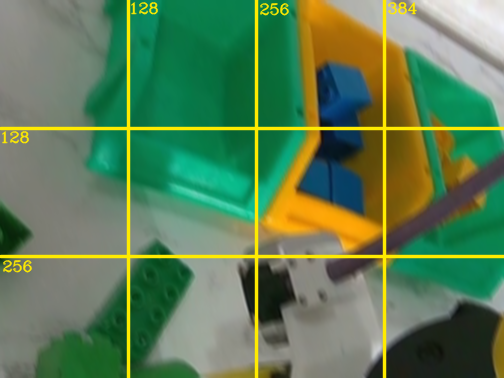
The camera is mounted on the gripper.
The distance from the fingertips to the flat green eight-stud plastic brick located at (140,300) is 231 millimeters.
